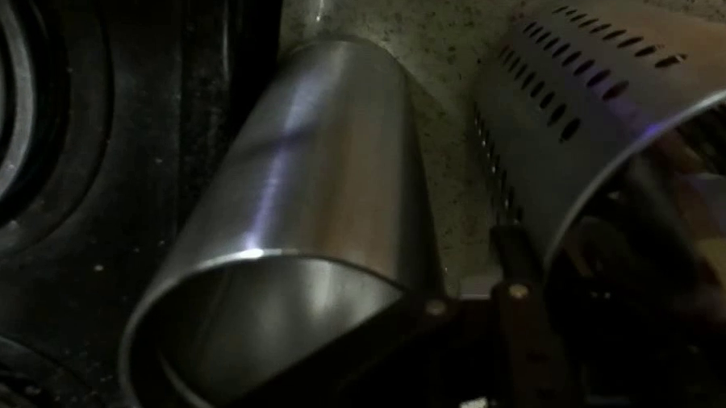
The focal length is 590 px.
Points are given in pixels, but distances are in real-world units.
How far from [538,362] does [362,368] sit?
29 mm

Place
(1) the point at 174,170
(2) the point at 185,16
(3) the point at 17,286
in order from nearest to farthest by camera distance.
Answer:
(2) the point at 185,16 < (1) the point at 174,170 < (3) the point at 17,286

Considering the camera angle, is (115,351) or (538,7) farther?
(115,351)

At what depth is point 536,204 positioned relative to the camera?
0.161 meters

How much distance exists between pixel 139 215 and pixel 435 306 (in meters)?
0.199

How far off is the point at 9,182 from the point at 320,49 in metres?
0.142

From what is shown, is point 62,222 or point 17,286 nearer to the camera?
point 62,222

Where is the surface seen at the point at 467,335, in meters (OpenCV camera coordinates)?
(0.022, 0.027, 0.120)

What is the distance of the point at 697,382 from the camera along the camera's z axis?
8.7 centimetres

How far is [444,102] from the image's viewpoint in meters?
0.299

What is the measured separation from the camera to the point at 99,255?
0.294m

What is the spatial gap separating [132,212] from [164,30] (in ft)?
0.290

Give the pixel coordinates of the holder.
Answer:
(602,78)

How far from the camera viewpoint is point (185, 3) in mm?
230

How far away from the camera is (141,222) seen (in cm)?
28.3

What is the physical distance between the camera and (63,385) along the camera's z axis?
335 millimetres

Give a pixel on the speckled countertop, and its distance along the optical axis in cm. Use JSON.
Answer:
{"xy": [441, 13], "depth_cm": 27.8}

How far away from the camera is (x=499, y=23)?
0.280 meters

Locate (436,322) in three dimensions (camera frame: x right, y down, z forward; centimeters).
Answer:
(1.5, 2.3, 11.6)
